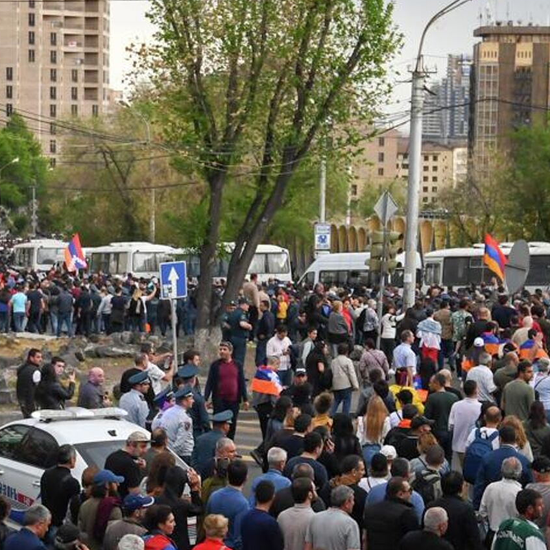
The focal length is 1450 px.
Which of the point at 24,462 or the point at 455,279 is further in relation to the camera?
the point at 455,279

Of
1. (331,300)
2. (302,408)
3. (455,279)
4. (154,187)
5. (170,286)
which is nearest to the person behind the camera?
(302,408)

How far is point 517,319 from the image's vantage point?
96.3 ft

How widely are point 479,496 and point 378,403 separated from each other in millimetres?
1918

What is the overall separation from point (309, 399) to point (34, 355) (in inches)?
157

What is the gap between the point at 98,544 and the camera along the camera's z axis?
1183 cm

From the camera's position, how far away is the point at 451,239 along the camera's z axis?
7082cm

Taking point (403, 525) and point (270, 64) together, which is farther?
point (270, 64)

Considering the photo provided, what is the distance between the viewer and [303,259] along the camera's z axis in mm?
78771

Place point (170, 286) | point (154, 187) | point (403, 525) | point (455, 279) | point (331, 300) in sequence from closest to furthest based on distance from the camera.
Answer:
point (403, 525)
point (170, 286)
point (331, 300)
point (455, 279)
point (154, 187)

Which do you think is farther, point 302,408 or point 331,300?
point 331,300

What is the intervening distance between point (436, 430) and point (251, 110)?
18.3m

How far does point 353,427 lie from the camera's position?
16079 mm

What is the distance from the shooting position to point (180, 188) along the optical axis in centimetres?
7789

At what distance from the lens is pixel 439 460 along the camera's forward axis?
12.9m

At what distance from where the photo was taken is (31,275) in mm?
43615

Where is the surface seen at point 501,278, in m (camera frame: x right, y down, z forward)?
(6.55, 0.11, 42.57)

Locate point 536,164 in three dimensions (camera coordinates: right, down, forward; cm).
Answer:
(1143, -484, 6477)

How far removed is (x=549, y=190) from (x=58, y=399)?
4776 cm

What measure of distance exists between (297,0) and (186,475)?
2304 centimetres

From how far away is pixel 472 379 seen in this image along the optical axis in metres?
17.4

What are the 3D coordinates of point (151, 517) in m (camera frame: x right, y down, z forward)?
(-0.89, 1.75, 10.41)

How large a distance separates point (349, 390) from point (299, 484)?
396 inches
